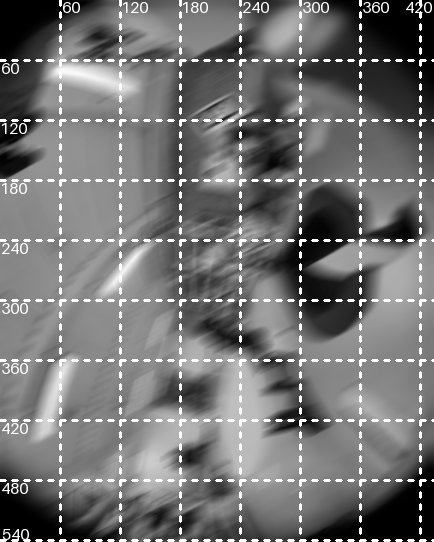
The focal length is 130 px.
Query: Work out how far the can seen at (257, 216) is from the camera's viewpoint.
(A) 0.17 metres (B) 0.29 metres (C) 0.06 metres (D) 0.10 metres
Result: (A)
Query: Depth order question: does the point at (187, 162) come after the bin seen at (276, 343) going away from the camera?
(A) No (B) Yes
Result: (B)
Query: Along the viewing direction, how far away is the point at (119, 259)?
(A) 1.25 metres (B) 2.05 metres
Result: (B)
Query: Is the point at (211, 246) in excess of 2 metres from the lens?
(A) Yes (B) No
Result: (A)
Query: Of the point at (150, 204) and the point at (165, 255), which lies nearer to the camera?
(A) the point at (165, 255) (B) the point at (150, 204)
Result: (B)
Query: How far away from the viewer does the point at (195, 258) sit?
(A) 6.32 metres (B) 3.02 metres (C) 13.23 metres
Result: (B)
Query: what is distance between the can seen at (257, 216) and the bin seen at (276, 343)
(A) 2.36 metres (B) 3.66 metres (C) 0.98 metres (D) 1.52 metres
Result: (C)
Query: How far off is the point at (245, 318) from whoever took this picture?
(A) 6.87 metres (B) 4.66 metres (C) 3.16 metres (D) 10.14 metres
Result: (C)
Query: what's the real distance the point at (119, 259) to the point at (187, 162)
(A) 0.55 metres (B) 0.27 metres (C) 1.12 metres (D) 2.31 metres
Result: (D)
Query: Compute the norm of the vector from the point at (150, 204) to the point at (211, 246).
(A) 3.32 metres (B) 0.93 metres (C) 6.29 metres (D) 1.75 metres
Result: (D)
